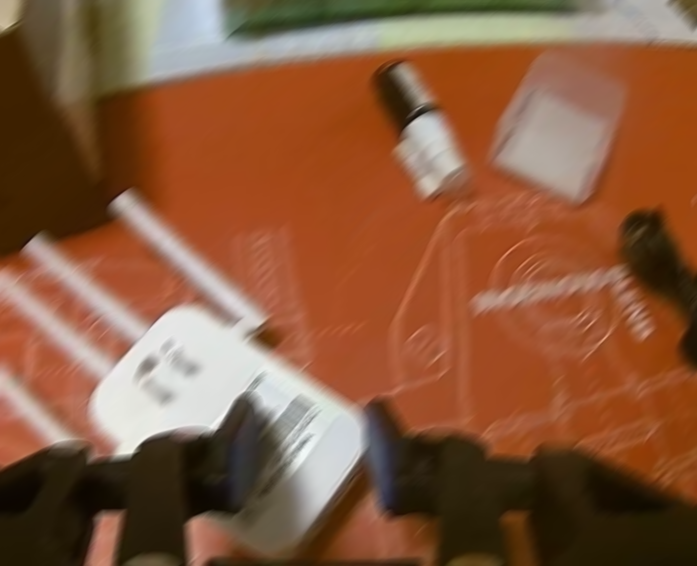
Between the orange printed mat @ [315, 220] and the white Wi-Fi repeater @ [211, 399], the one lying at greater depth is the orange printed mat.
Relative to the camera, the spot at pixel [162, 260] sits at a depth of 24.6 cm.
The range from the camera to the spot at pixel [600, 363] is 22.0 cm.
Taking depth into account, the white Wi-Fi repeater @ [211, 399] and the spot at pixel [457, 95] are 23.1 cm apart.
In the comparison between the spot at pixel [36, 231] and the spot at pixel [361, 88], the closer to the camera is the spot at pixel [36, 231].
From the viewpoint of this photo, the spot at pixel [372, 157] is 28.2 cm away.
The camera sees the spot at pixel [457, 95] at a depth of 31.2 cm.
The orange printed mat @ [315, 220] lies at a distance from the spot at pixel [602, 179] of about 15.8 cm.
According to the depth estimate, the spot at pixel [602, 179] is 27.7 cm from the camera.
